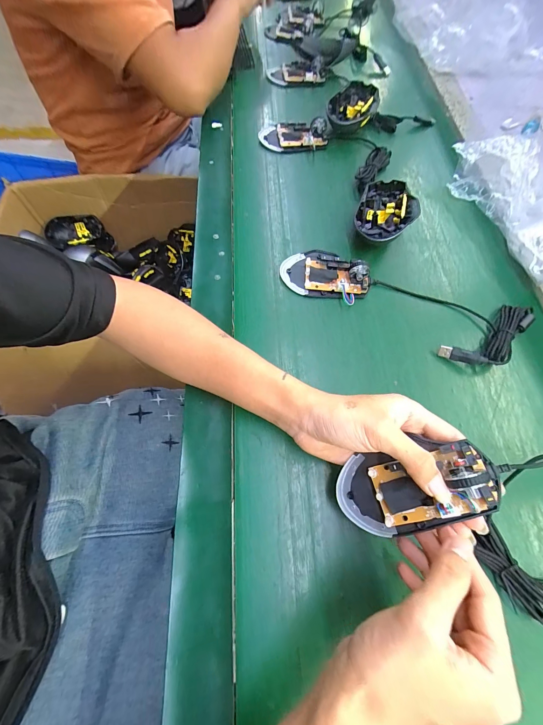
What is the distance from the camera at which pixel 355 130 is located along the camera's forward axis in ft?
1.590

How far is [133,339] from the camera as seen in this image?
0.279 meters

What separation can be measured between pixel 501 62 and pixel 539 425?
750mm

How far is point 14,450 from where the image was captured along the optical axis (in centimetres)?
29.6

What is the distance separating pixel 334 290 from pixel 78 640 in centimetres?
44.5

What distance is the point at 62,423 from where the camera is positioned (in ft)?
1.104

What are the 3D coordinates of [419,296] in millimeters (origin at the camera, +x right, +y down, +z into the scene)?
(188, -84, 373)

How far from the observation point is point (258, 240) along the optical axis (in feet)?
1.307

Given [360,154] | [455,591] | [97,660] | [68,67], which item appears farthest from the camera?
[68,67]

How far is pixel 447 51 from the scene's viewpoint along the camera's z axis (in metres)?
0.563

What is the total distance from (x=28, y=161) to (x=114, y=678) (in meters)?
1.771

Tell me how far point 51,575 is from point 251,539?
179 millimetres

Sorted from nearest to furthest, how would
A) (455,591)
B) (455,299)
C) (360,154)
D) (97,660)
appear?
(455,591) < (97,660) < (455,299) < (360,154)

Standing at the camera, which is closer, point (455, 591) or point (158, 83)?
point (455, 591)

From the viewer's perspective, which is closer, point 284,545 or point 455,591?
point 455,591

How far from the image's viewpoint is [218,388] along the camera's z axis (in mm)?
279

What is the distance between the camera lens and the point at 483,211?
43.2 cm

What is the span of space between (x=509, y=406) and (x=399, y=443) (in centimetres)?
20.5

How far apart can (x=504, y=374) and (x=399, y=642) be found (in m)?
0.300

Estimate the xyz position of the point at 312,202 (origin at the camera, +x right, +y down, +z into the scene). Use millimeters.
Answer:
(60, -234, 430)

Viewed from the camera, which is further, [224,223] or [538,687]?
[224,223]

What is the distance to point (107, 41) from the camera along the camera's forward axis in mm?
391

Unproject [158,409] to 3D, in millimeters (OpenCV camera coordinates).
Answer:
(-156, 65, 406)
